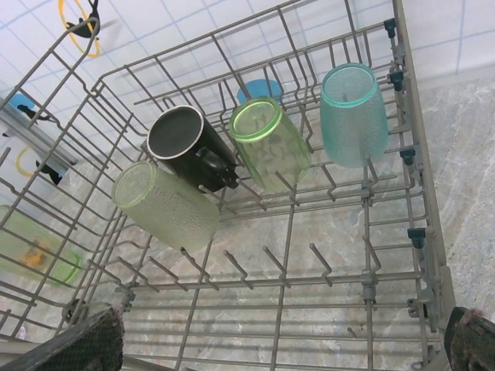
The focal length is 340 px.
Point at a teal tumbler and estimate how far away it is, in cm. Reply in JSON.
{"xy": [353, 115], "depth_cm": 32.2}
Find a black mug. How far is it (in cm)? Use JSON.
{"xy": [183, 140], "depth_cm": 40.3}
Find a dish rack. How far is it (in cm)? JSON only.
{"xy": [317, 293], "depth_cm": 36.4}
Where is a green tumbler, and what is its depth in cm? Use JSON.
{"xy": [29, 255], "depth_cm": 48.6}
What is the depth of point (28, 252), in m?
0.48
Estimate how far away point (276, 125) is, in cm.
36.3
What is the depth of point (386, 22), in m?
0.41
